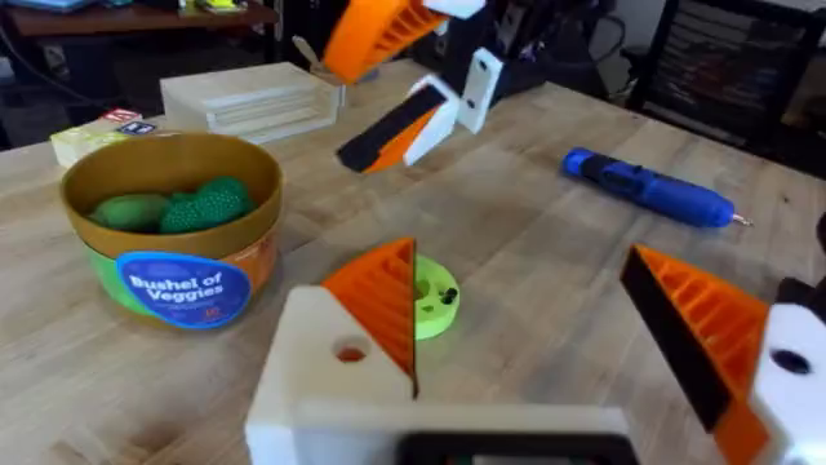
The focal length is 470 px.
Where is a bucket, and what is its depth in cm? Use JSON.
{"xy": [185, 278], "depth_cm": 29.7}
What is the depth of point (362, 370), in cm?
10.1
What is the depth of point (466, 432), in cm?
8.2
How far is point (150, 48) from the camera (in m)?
3.121
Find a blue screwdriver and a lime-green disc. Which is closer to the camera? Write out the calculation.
Blue screwdriver: pixel (678, 199), depth ≈ 56.8 cm
Lime-green disc: pixel (436, 288), depth ≈ 39.1 cm
Compare the depths: 39.1 < 56.8
Answer: lime-green disc
